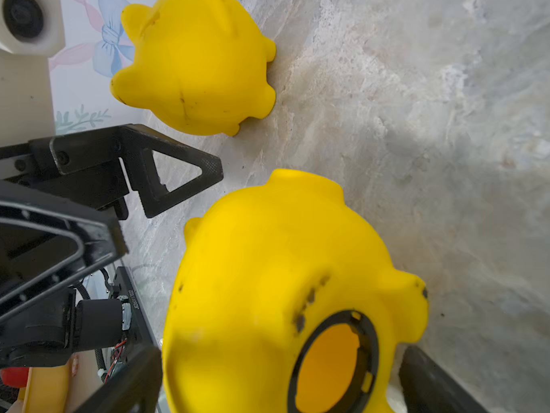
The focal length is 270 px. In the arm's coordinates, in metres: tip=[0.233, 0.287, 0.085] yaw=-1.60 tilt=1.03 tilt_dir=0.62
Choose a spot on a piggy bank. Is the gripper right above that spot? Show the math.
Piggy bank: pixel (194, 77)
Going straight down, the gripper lands at: (285, 361)
Offset right in the image: about -0.091 m
Offset up in the image: about 0.162 m
Image right, in the arm's axes = (cos(yaw), sin(yaw)) = (cos(-1.60), sin(-1.60)) = (-0.029, -1.000)
Image up, in the arm's axes = (-sin(yaw), cos(yaw)) = (1.000, -0.029)
Move = offset right * image right + offset up * image up = -0.091 * (-0.029, -1.000) + 0.162 * (1.000, -0.029) = (0.165, 0.086) m
Goal = tip + move = (0.233, 0.287) + (0.165, 0.086) = (0.398, 0.373) m
Distance to move = sqrt(0.165^2 + 0.086^2) = 0.186 m
Lined up (within 0.02 m)? 0.186 >= 0.02, so no
